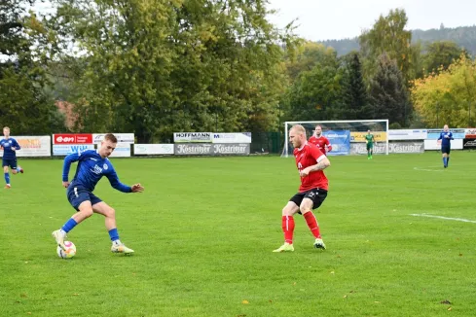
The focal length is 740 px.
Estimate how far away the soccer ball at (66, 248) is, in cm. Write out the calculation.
Endpoints: (56, 249), (76, 249)
True size ~ 27.7 cm
Size in the image = 76 - 56 = 20 px
Distance from the camera = focal length * true size / size in the image = 740 * 27.7 / 20 = 1024.9 cm
